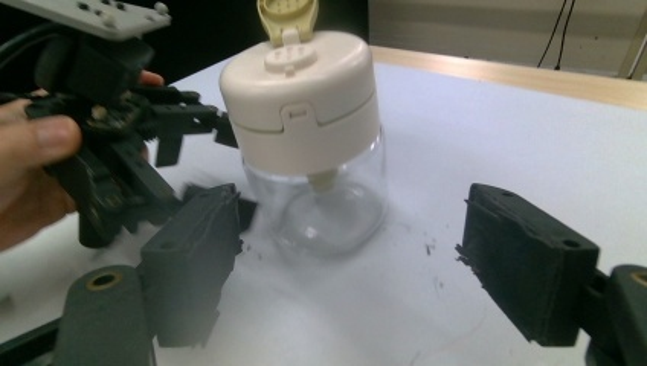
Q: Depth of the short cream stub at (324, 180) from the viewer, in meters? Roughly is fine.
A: Roughly 0.17 m
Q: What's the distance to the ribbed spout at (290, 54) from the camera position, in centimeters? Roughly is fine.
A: Roughly 15 cm
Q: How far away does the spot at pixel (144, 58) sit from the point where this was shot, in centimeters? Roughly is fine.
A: Roughly 18 cm
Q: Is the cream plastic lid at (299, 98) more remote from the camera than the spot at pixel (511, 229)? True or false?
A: True
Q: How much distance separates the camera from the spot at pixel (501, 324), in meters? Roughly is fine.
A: Roughly 0.16 m
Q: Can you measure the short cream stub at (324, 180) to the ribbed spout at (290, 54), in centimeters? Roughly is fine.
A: Roughly 6 cm
